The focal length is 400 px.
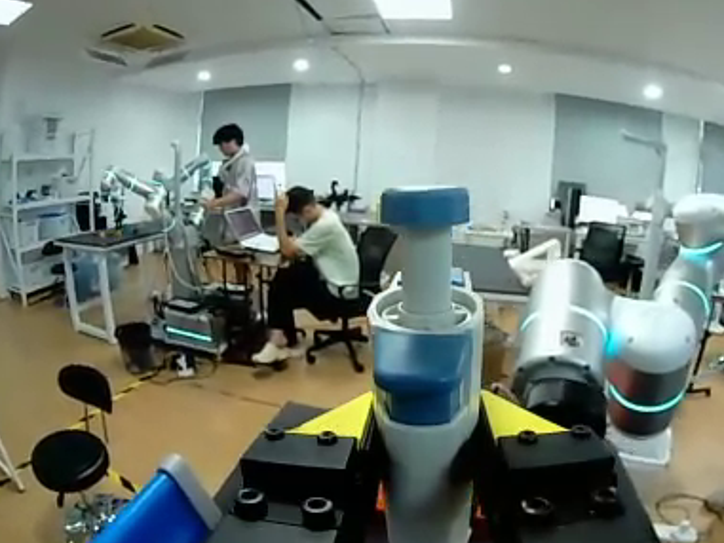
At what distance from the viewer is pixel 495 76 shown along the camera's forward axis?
4.25m

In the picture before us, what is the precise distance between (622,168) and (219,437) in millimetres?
5519

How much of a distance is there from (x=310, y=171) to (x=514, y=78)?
302.2 cm

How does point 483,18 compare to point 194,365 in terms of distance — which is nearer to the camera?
point 194,365

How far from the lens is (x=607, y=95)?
4.16 metres

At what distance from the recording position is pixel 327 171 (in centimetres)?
552.1

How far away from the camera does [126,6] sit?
2327 mm

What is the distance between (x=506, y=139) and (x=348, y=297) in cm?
357.0

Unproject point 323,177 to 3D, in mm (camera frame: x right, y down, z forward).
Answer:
(-550, -1306, 5546)

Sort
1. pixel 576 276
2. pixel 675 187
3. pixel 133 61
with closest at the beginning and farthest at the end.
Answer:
pixel 576 276, pixel 133 61, pixel 675 187

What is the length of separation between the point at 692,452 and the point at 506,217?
2936mm

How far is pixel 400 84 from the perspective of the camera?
4910 millimetres

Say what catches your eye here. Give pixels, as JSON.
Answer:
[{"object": "pipette", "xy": [424, 397]}]

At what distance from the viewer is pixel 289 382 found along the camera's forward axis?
2.39 metres

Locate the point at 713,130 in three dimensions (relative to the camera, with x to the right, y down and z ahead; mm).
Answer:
(5067, -2033, 3945)

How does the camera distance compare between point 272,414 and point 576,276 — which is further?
point 272,414

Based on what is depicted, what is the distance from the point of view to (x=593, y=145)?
4.58 meters

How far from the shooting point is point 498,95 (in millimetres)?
4729
